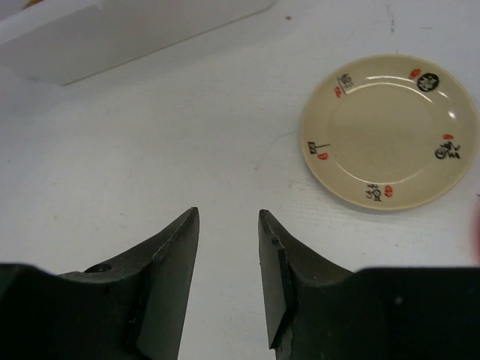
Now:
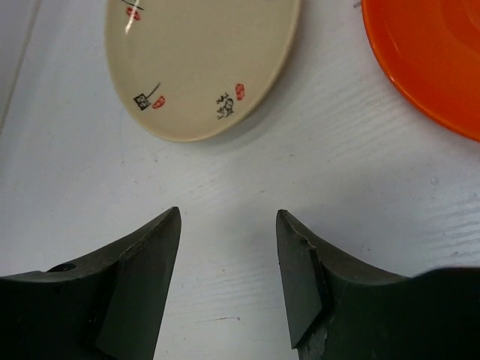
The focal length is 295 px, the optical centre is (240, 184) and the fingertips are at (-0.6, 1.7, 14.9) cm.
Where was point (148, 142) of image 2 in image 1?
[290, 171]
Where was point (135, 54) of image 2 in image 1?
[323, 115]
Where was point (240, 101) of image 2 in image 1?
[386, 197]
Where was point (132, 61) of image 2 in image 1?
[319, 119]
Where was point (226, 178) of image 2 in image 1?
[342, 231]
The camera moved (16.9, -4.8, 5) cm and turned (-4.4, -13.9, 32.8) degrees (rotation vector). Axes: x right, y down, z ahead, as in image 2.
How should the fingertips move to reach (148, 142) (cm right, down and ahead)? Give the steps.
In image 1: (290, 171)
Lens distortion: small
Corrected for the turn = (290, 171) rotated by (4.4, 13.9, -32.8) degrees = (342, 100)
Parallax in x = 342 − 148 = 194 px
Pixels from centre = 342 − 240 = 102 px
Depth = (focal length × move right − pixels from centre × move ahead) ÷ parallax = (295 × 16.9 − 102 × 5) ÷ 194 = (4985.5 − 510) ÷ 194 = 4475.5 ÷ 194 = 23.1 cm
Right of the camera = (x − centre x) × depth ÷ focal length = (148 − 240) × 23.1 ÷ 295 = -7.2 cm
Down from the camera = (y − centre y) × depth ÷ focal length = (142 − 184) × 23.1 ÷ 295 = -3.3 cm
From the fingertips = (right, down, depth) − fingertips = (-7.2, -3.3, 23.1) − (-0.6, 1.7, 14.9) = (-6.6, -5.0, 8.2) cm
Between the fingers? no
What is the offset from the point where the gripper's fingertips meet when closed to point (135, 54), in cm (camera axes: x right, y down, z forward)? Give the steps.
In image 1: (323, 115)
Lens distortion: small
Corrected for the turn = (323, 115) rotated by (4.4, 13.9, -32.8) degrees = (341, 25)
Parallax in x = 341 − 135 = 206 px
Pixels from centre = 341 − 240 = 101 px
Depth = (focal length × move right − pixels from centre × move ahead) ÷ parallax = (295 × 16.9 − 101 × 5) ÷ 206 = (4985.5 − 505) ÷ 206 = 4480.5 ÷ 206 = 21.8 cm
Right of the camera ≈ -7.8 cm
Down from the camera ≈ -9.7 cm
From the fingertips = (right, down, depth) − fingertips = (-7.8, -9.7, 21.8) − (-0.6, 1.7, 14.9) = (-7.2, -11.4, 6.9) cm
Between the fingers? no
